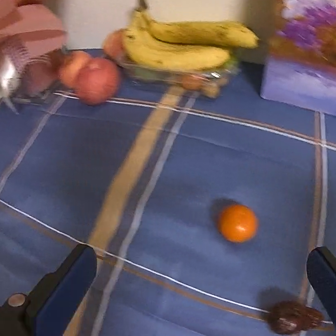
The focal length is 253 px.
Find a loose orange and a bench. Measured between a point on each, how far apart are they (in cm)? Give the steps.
Loose orange: at (237, 223), depth ≈ 23.6 cm
Bench: at (154, 150), depth ≈ 31.8 cm
Difference in the image plane ≈ 12.0 cm
Depth difference = 31.8 - 23.6 = 8.2 cm
Total distance = √(difference in the image plane² + depth difference²) = √(12.0² + 8.2²) = 14.5 cm
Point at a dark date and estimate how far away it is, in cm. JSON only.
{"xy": [294, 317], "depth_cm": 18.5}
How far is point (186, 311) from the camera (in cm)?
21.5
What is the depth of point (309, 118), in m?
0.346
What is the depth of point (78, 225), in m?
0.265
